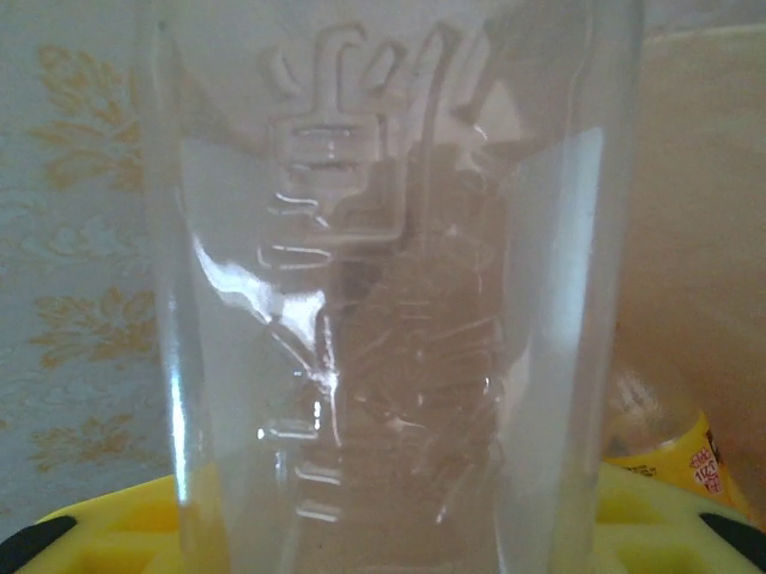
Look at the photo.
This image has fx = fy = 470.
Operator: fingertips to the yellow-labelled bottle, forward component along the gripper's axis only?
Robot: 4.7 inches or so.
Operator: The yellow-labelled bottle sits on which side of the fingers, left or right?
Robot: Hmm, right.
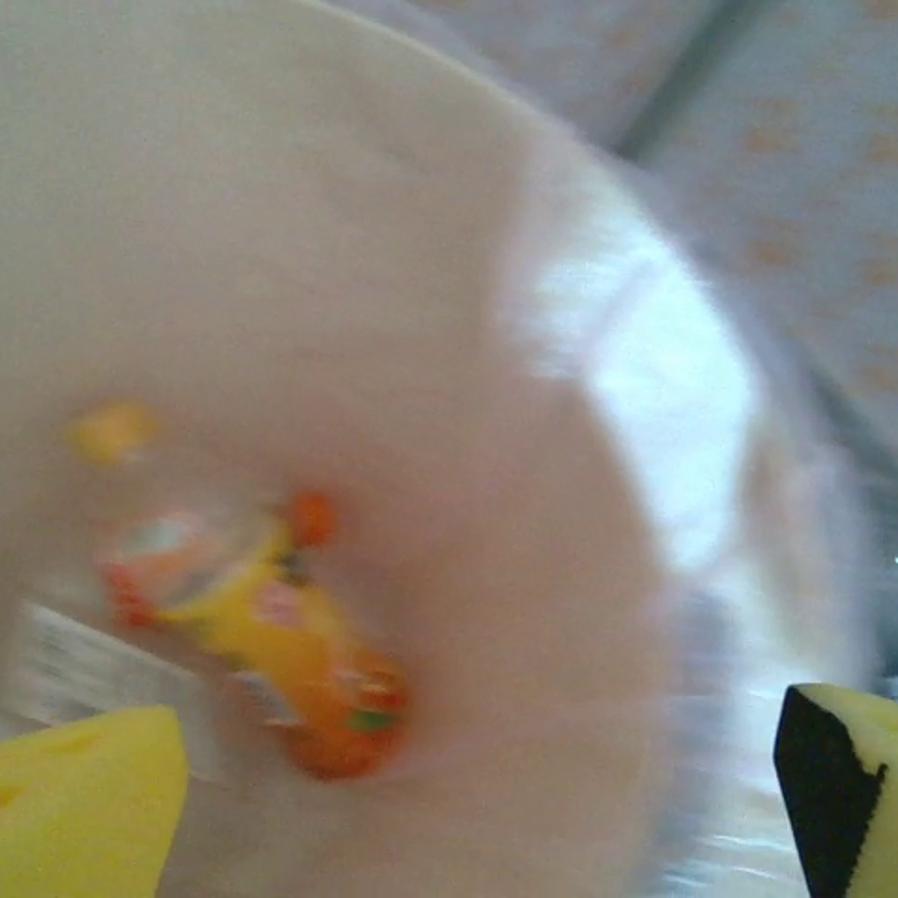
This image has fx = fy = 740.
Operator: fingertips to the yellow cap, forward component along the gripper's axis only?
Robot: 7.7 inches or so.
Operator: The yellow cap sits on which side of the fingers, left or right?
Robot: Hmm, left.
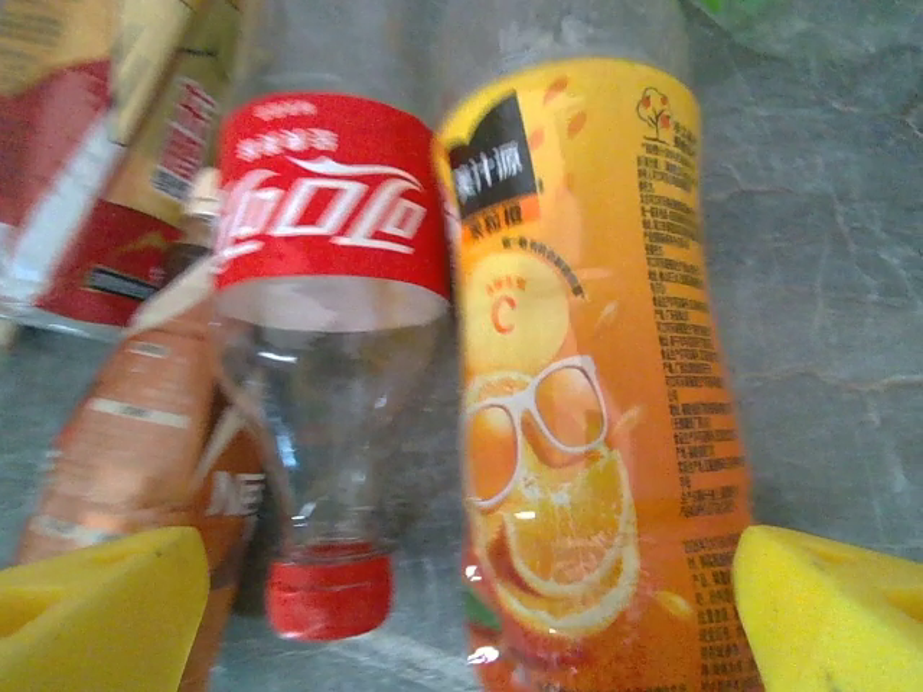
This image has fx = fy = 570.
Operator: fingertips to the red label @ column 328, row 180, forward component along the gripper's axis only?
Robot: 2.4 inches or so.
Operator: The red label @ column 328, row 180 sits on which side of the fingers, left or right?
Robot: Hmm, left.
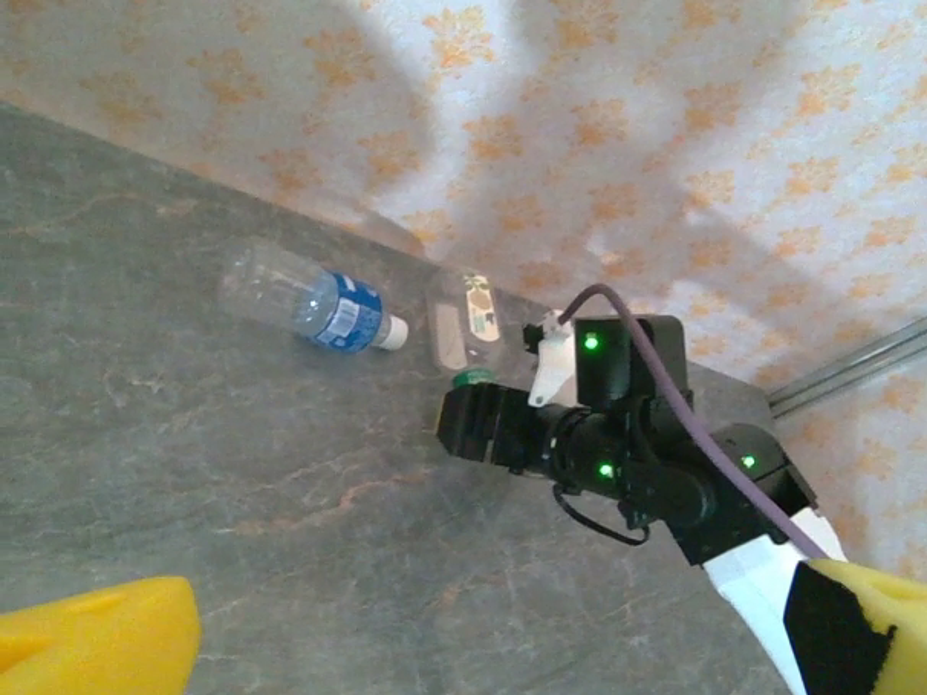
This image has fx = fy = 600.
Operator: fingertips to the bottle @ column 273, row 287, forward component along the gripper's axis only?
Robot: 14.2 inches or so.
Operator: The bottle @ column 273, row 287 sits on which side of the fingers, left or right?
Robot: Hmm, left.
